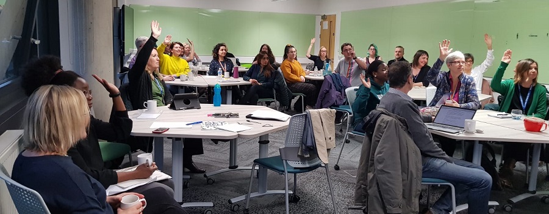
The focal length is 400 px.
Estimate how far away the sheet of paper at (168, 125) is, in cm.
290.1
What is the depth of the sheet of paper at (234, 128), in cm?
287.1
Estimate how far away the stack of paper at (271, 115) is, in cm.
330.1
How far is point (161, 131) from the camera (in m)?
2.699
